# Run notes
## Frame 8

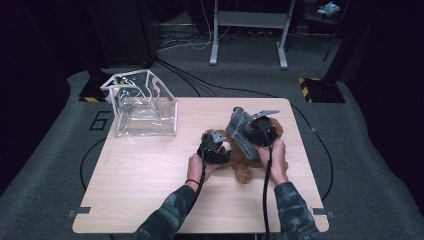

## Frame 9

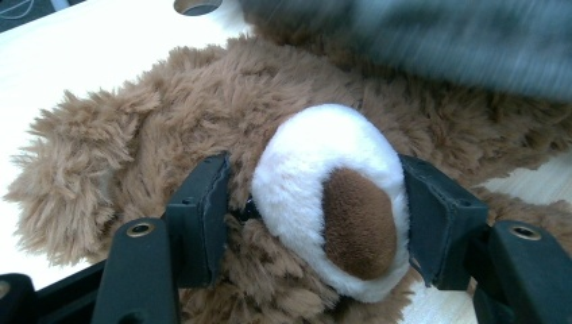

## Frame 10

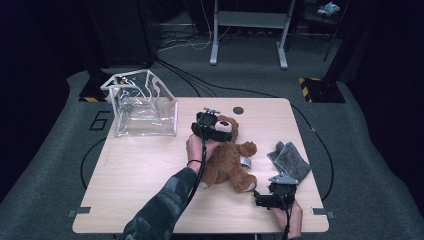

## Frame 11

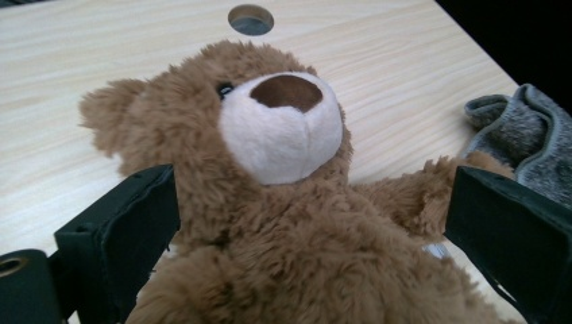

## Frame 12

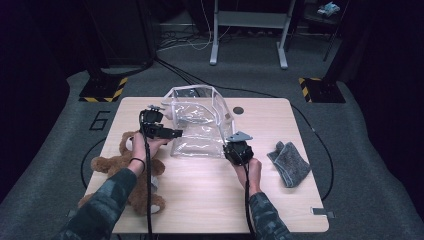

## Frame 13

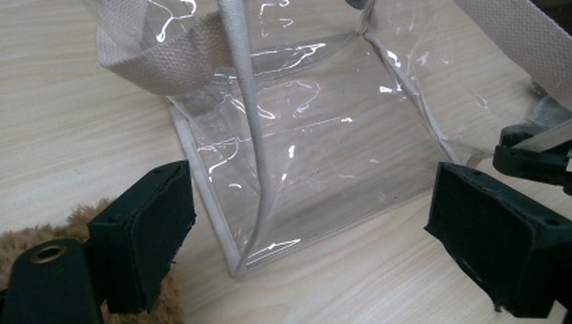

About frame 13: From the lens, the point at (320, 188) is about 26.1cm away.
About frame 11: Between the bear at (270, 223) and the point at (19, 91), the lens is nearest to the bear at (270, 223).
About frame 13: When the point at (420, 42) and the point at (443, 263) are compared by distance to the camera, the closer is the point at (443, 263).
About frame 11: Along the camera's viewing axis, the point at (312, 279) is 11.3cm out.
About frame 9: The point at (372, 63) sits 10.5cm from the camera.
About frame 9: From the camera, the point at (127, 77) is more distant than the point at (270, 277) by 16.9cm.
